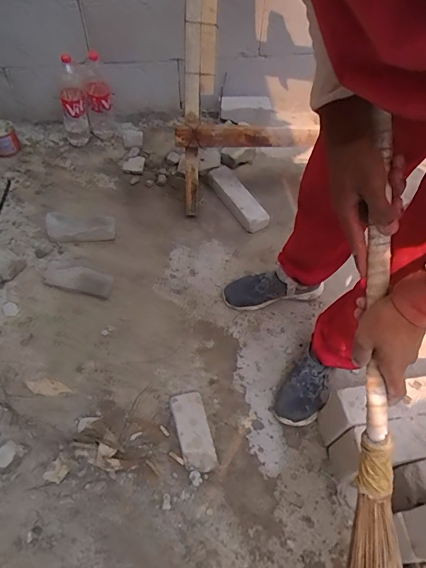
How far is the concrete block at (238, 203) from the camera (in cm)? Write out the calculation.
Opposite edges: (213, 169), (262, 229)
True span ≈ 26.4 cm
Apparent span = √((262 − 213)² + (229 − 169)²) = 77 px
Focal length ≈ 410 px
Distance = focal length × true span / apparent span = 410 × 26.4 / 77 = 140.6 cm
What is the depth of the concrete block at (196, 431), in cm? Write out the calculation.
Opposite edges: (183, 393), (204, 473)
True span ≈ 19.3 cm
Apparent span = √((204 − 183)² + (473 − 393)²) = 83 px
Distance = focal length × true span / apparent span = 410 × 19.3 / 83 = 95.3 cm
